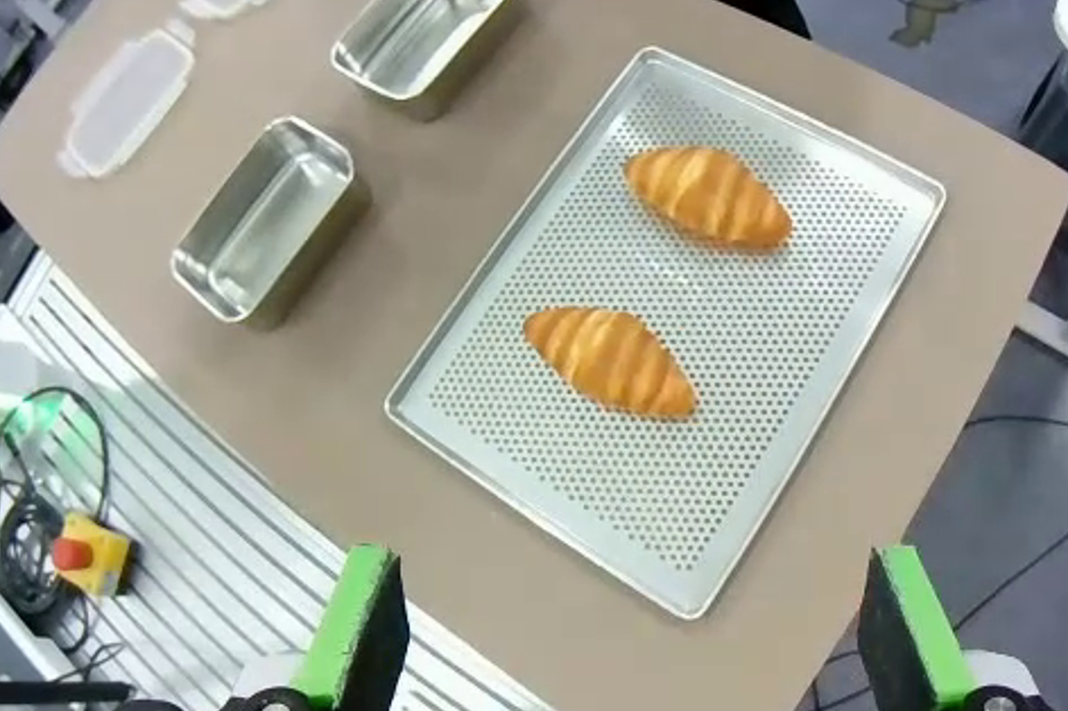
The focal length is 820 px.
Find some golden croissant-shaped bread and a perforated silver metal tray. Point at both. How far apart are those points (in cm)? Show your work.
Golden croissant-shaped bread: at (600, 352), depth ≈ 60.4 cm
Perforated silver metal tray: at (661, 503), depth ≈ 61.0 cm
Offset in the image plane ≈ 12.4 cm
Depth offset = 61.0 - 60.4 = 0.6 cm
Distance = √(offset in the image plane² + depth offset²) = √(12.4² + 0.6²) = 12.4 cm
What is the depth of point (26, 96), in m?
0.88
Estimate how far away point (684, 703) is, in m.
0.56
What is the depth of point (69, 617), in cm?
78.7
